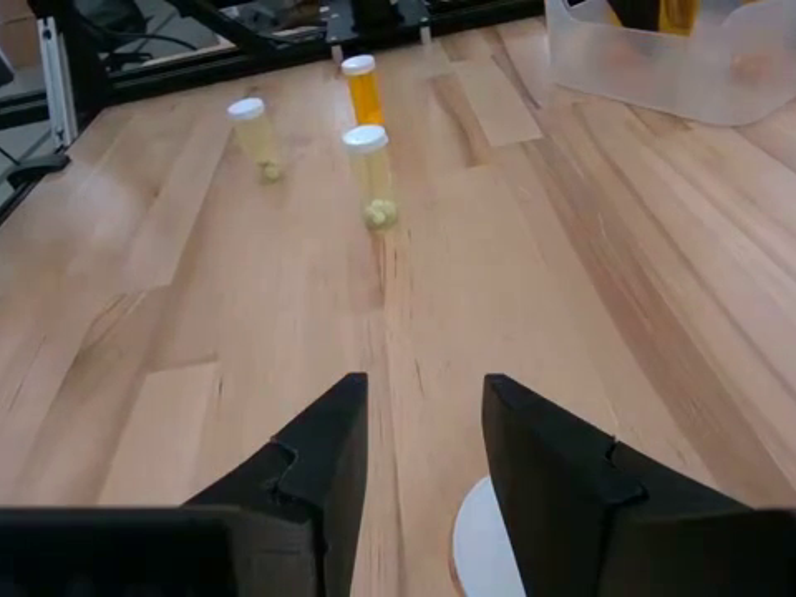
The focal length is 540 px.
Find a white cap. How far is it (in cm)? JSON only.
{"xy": [368, 138], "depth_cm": 31.8}
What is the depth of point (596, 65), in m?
0.43
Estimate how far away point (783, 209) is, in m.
0.30
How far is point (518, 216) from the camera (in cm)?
33.8
